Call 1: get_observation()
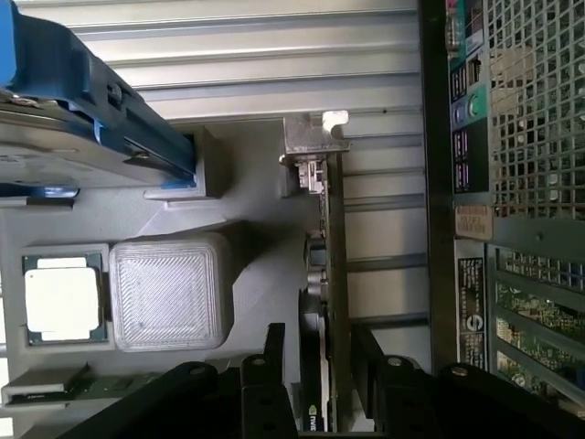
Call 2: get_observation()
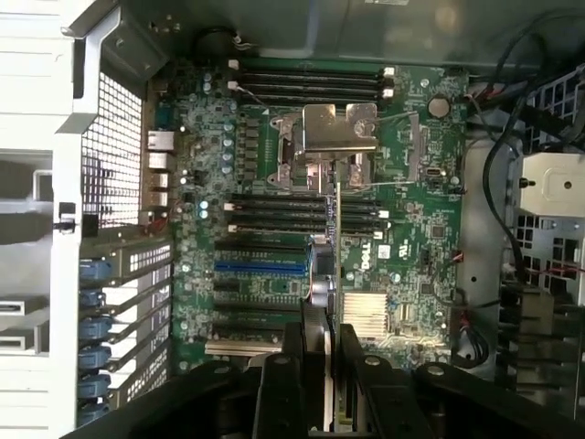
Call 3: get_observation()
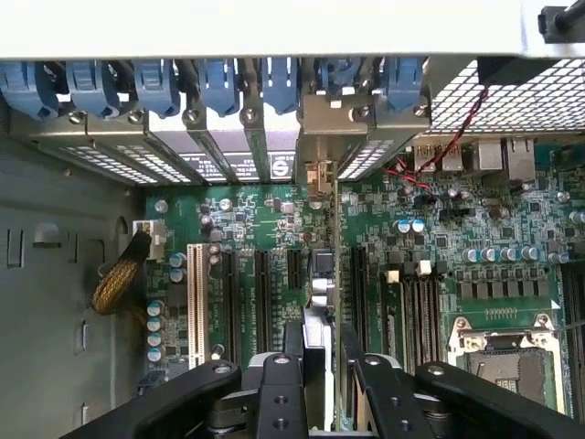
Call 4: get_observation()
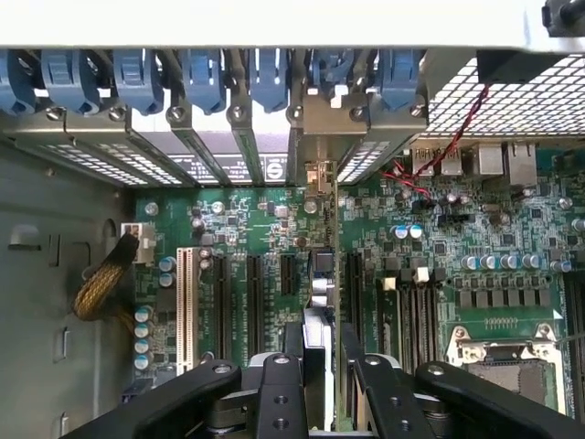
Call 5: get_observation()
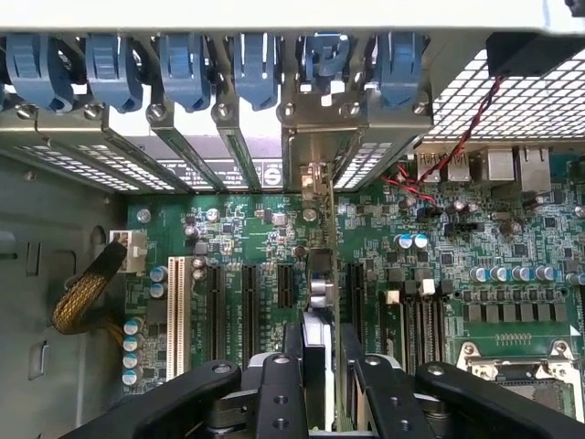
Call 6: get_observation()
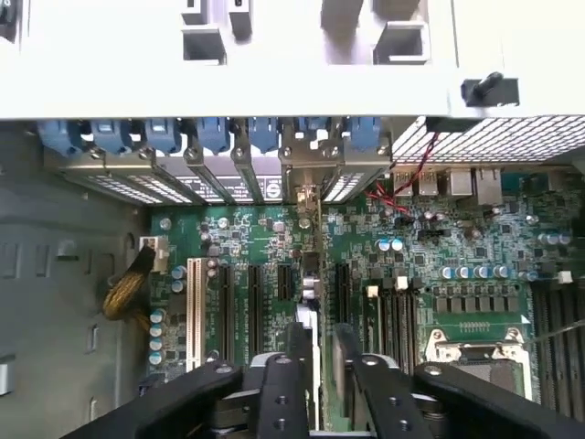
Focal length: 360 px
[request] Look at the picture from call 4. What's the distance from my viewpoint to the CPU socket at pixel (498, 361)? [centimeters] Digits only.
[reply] 22.4
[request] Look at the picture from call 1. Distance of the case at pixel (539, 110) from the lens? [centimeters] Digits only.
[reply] 14.1
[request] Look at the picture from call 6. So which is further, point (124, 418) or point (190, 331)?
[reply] point (190, 331)
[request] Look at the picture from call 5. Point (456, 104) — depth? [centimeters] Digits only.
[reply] 14.0
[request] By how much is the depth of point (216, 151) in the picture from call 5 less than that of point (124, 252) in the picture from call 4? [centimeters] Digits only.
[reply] 3.1
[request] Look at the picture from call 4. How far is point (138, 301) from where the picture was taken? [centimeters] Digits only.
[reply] 22.0
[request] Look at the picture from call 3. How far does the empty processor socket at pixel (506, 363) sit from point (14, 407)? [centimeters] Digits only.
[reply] 26.2
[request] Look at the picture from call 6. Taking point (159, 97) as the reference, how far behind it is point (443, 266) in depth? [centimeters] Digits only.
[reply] 14.5
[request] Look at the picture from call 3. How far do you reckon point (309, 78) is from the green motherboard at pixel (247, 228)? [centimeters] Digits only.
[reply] 12.7
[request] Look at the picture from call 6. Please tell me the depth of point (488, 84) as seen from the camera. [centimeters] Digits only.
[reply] 11.2
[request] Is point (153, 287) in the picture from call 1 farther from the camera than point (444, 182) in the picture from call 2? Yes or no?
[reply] no
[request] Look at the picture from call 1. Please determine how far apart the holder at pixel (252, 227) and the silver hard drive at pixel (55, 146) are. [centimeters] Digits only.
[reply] 13.0
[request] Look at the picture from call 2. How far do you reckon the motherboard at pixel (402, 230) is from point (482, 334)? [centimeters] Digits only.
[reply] 13.4
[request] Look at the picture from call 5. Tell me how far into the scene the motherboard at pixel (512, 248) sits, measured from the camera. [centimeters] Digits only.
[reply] 21.8
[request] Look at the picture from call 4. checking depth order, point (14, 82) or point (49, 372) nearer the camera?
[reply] point (14, 82)
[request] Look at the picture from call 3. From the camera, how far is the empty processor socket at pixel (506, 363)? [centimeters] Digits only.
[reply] 23.2
